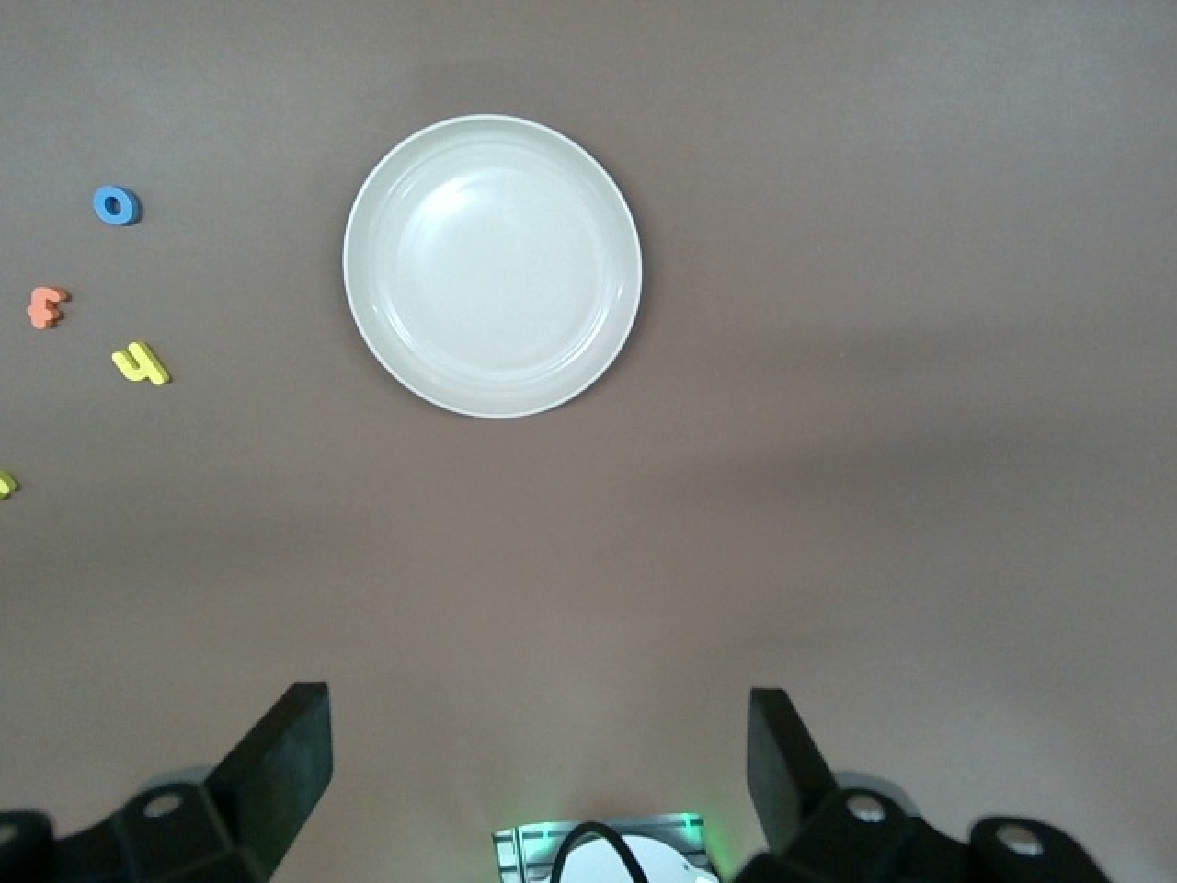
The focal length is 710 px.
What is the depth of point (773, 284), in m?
0.506
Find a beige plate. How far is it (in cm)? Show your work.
Pixel: (493, 269)
Opposite edges: (492, 116), (492, 418)
Apparent span = 418 − 116 = 302 px
Real span ≈ 19.9 cm
Depth = focal length × real span ÷ apparent span = 710 × 19.9 ÷ 302 = 46.8 cm
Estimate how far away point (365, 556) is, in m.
0.567
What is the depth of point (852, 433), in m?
0.544
